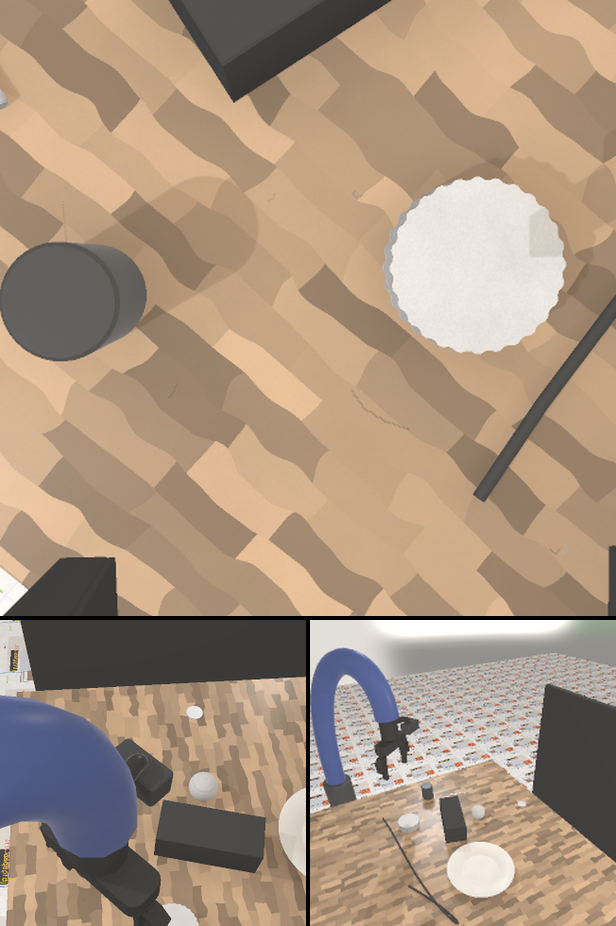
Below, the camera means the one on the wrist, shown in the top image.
Camera-to-cap at (475, 265) range in centimeters? 24.2 centimetres.
i need the depth for the cylinder at (71, 299)
In centimeters, please. 20.9 centimetres.
Can you tell how far point (460, 543) is from the camera in centimeters? 26.6 centimetres.
